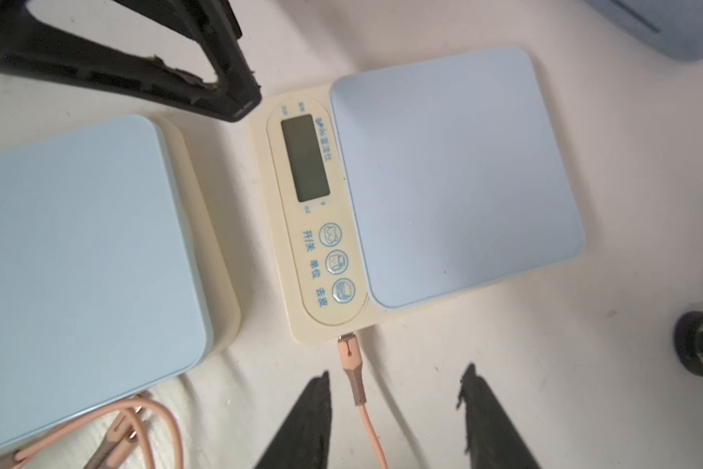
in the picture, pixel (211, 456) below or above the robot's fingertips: Below.
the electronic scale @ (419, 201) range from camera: 205 mm.
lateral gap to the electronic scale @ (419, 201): 14 mm right.
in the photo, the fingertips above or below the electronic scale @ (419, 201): Below.
